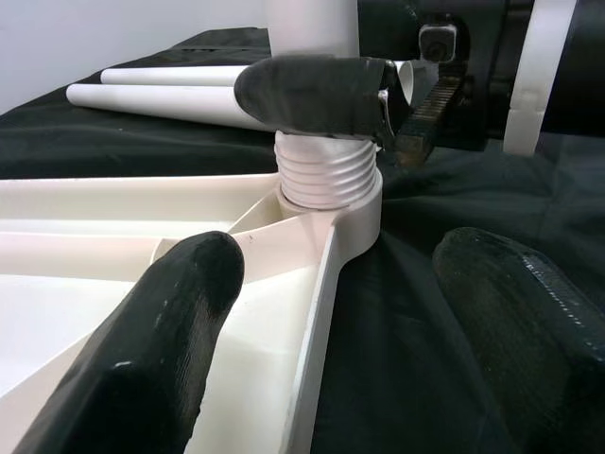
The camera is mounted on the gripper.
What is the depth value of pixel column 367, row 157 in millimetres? 184
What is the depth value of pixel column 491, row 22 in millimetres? 119
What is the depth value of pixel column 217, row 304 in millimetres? 81
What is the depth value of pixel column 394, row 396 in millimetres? 153
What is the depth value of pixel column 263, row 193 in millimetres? 222
